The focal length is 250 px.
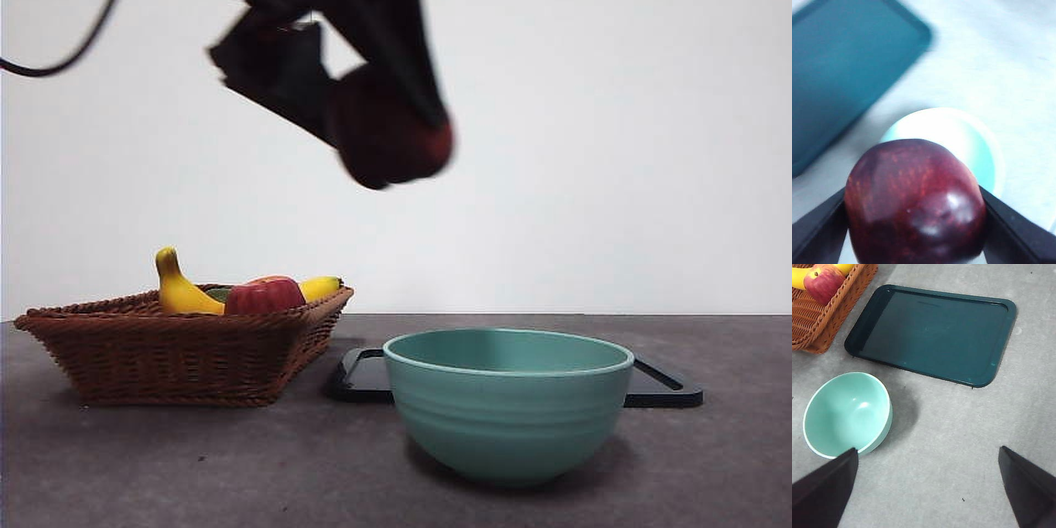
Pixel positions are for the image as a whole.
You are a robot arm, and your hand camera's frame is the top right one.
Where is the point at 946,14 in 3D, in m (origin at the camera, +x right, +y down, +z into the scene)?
(0.032, -0.172, 0.367)

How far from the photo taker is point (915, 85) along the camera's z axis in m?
0.325

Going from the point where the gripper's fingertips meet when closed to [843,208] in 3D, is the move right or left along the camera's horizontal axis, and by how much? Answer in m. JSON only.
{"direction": "left", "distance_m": 0.029}

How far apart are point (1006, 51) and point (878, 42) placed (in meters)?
0.181

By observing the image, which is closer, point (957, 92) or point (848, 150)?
point (848, 150)

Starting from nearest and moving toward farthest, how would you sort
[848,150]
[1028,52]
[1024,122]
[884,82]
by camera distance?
[848,150] < [884,82] < [1024,122] < [1028,52]

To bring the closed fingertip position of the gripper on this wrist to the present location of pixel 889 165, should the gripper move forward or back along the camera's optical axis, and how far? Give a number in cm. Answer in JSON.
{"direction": "back", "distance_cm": 2.6}

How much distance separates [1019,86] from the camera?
352 mm

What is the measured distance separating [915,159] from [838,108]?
0.223 metres

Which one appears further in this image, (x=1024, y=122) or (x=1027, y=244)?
(x=1024, y=122)

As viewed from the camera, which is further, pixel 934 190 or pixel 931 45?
pixel 931 45

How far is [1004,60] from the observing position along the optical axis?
1.181 ft

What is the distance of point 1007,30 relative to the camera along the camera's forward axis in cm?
37.7

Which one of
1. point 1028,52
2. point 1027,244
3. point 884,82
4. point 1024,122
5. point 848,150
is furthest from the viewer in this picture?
point 1028,52

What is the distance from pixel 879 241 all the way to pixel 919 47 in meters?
0.294

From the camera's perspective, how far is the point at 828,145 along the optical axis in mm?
279

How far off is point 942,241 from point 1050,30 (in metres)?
0.408

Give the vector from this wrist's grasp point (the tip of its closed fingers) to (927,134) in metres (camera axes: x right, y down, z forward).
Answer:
(0.008, -0.028, 0.177)

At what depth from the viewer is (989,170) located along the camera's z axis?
0.878 feet

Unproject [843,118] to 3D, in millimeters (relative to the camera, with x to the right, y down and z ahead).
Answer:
(-96, -16, 291)

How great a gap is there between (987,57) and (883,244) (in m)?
0.323

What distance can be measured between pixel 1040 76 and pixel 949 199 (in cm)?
33.2

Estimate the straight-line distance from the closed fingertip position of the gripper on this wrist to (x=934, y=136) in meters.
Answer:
0.181

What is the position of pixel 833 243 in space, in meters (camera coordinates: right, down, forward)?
(-0.036, 0.044, 0.097)

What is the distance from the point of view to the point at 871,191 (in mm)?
93

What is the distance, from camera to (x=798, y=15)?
323mm

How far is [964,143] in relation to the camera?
310mm
